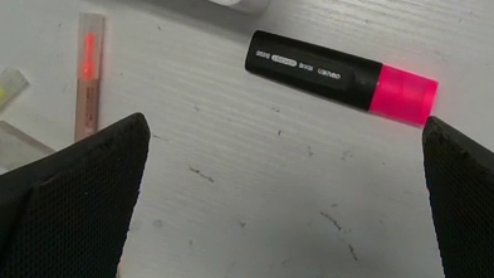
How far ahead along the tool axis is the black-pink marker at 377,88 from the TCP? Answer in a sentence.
To be level with the black-pink marker at 377,88, the gripper must still advance 7.8 centimetres.
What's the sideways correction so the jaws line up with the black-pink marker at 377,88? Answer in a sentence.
For the fingers to line up with the black-pink marker at 377,88, the hand should shift 4.5 centimetres to the right.
